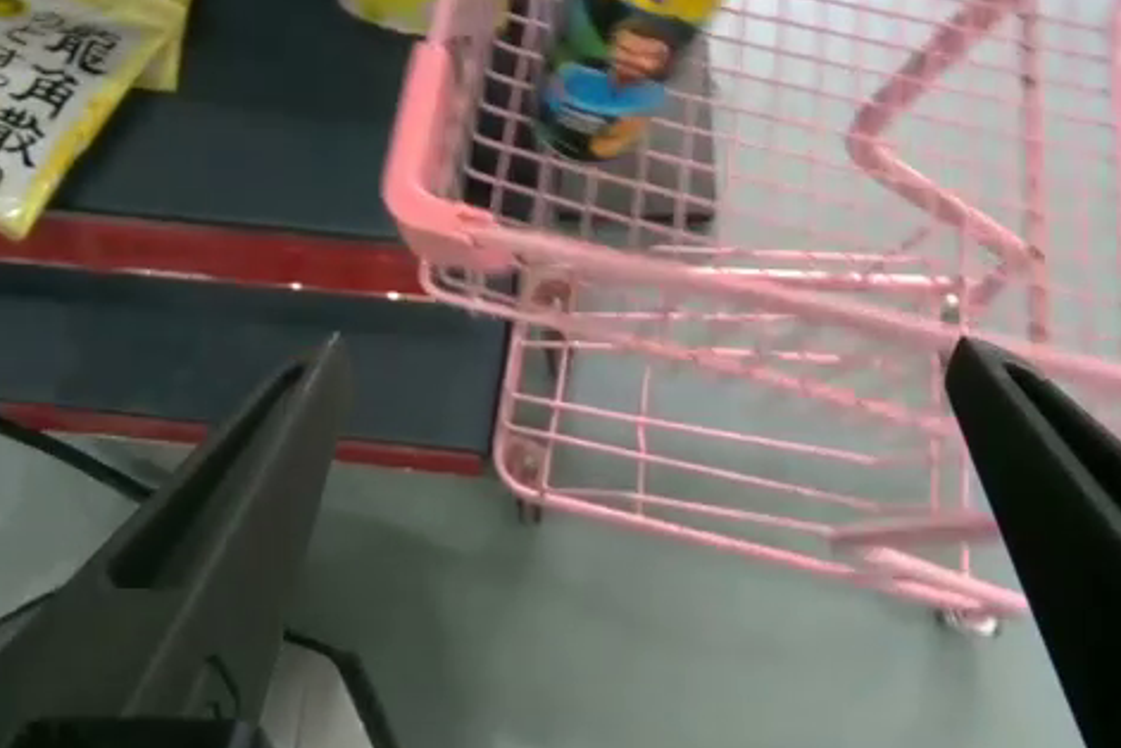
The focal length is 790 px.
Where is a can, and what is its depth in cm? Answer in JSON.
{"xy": [643, 3], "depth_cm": 31.4}
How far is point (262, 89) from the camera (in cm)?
54.3
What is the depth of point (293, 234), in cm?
51.4
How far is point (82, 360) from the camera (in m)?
0.901
